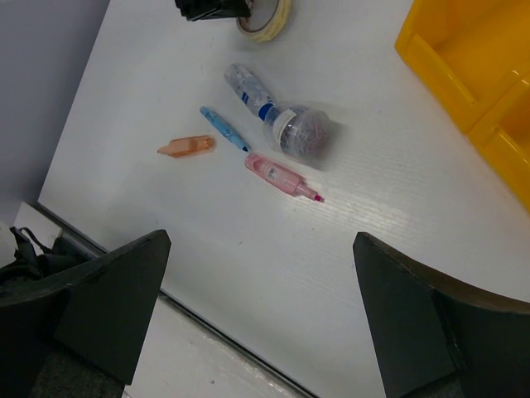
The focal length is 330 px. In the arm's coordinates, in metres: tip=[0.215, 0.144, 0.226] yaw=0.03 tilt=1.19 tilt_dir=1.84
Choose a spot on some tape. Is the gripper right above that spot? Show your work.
Tape: at (263, 35)
Spot straight below the gripper: (378, 260)
Offset right in the picture ≈ -0.123 m
Offset up in the picture ≈ 0.304 m
Picture right, in the arm's axes = (cos(yaw), sin(yaw)) = (cos(0.03), sin(0.03)) = (1.000, 0.030)
Picture up, in the arm's axes = (-sin(yaw), cos(yaw)) = (-0.030, 1.000)
Move = offset right × picture right + offset up × picture up = -0.123 × (1.000, 0.030) + 0.304 × (-0.030, 1.000) = (-0.132, 0.300) m
Target = tip + move = (0.215, 0.144) + (-0.132, 0.300) = (0.083, 0.444) m
Distance to move = √((-0.132)² + 0.300²) = 0.328 m
Lined up (within 0.02 m)? 0.328 ≥ 0.02, so no
